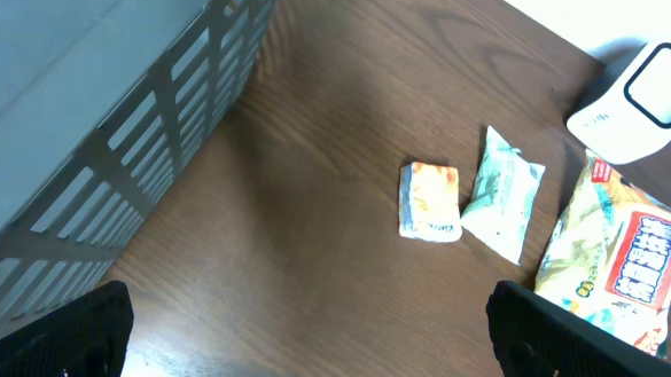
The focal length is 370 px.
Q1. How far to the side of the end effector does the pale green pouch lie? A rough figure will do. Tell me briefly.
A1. Best guess: 186 mm right.

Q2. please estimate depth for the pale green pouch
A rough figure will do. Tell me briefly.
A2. Somewhere near 363 mm.

